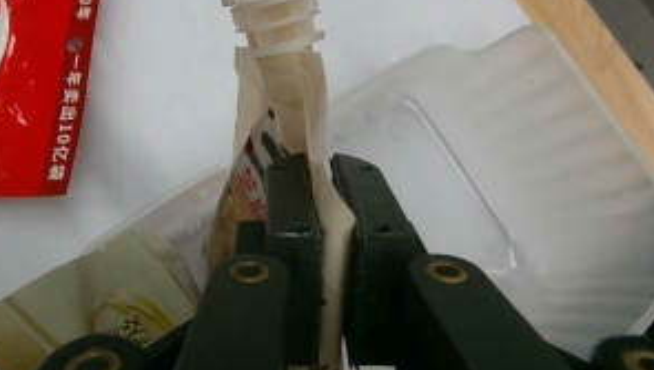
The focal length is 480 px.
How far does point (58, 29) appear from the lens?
0.222 m

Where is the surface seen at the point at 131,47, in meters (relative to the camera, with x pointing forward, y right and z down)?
(0.244, -0.104, -0.073)

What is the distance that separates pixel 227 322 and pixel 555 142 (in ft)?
0.758

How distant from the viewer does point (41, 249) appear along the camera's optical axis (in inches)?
8.22

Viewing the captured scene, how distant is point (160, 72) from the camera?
0.247 m

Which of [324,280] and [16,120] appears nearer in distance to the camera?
[324,280]

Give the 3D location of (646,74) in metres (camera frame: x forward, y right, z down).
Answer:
(1.313, 0.816, -0.288)

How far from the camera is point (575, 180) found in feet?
0.832

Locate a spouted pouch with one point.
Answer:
[278,107]

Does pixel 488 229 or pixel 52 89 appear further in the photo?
pixel 488 229

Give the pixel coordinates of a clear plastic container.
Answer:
[526, 153]

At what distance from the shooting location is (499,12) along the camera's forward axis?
34.0 centimetres

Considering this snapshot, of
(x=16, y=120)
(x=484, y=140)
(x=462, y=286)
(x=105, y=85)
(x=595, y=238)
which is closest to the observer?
(x=462, y=286)

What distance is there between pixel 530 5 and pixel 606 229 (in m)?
0.206

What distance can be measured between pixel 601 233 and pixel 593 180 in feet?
0.094

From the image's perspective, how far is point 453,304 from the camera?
66 mm

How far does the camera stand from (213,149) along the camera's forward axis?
9.78 inches

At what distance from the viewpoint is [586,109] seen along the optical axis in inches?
9.15

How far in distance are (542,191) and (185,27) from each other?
0.213 meters
